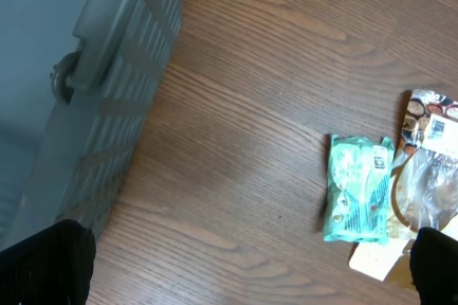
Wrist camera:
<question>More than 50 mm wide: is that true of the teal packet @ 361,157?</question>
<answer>Yes</answer>
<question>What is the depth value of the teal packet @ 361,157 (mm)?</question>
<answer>389 mm</answer>
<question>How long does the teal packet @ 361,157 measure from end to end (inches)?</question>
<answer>4.6 in</answer>
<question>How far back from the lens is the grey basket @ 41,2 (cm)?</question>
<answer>38.2 cm</answer>
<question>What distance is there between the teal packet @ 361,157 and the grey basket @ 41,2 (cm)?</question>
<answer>39.9 cm</answer>
